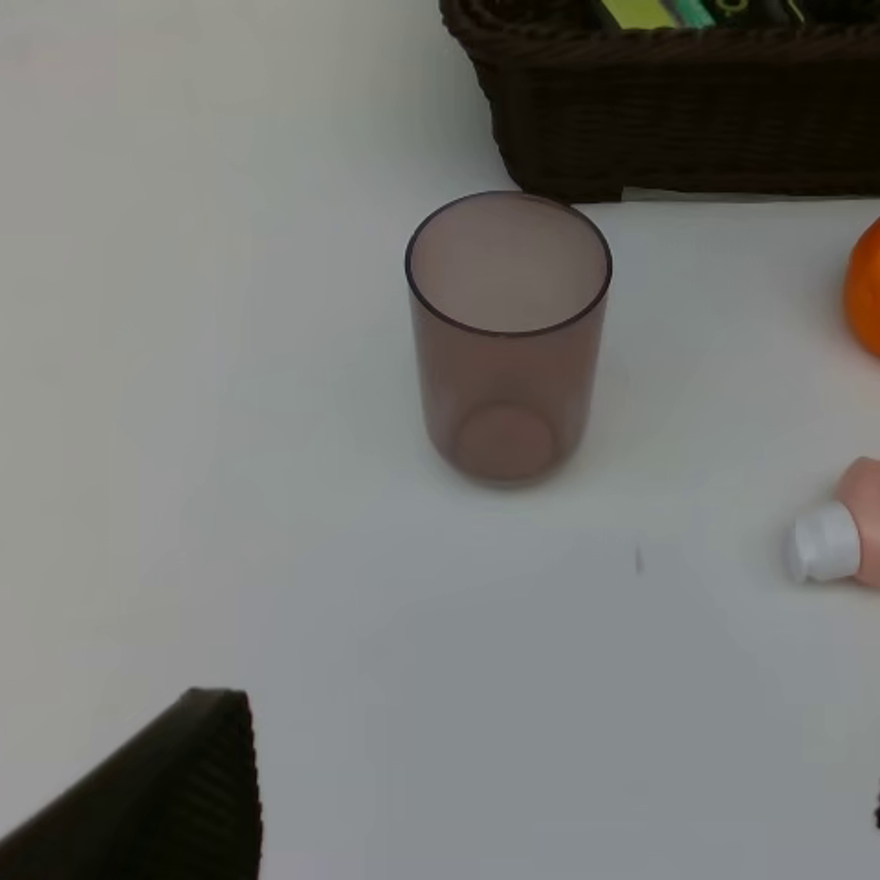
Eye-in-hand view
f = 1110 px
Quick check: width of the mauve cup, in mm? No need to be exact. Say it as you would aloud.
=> sixty-four millimetres
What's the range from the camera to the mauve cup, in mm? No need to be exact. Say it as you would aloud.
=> three hundred fifty-five millimetres
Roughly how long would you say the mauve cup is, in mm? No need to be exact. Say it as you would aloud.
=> one hundred twelve millimetres
